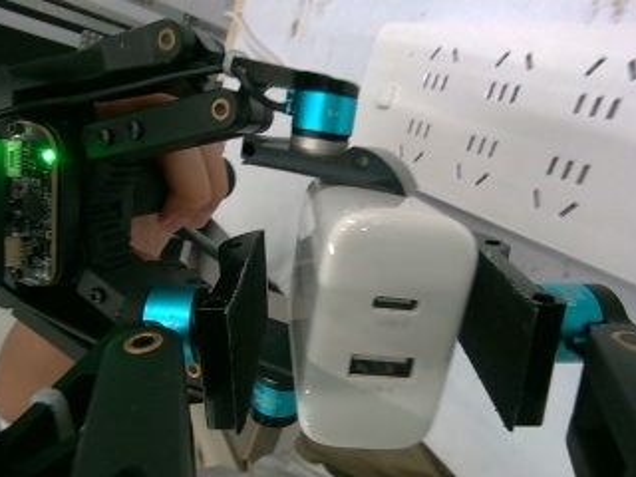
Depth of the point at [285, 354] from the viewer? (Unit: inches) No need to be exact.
4 inches
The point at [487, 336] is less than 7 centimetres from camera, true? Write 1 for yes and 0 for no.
0
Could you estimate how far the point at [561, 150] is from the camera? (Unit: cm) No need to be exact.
17 centimetres
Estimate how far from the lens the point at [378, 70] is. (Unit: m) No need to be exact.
0.26 metres
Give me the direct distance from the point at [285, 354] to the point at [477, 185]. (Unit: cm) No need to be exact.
14 centimetres
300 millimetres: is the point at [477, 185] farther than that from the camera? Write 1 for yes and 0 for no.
0
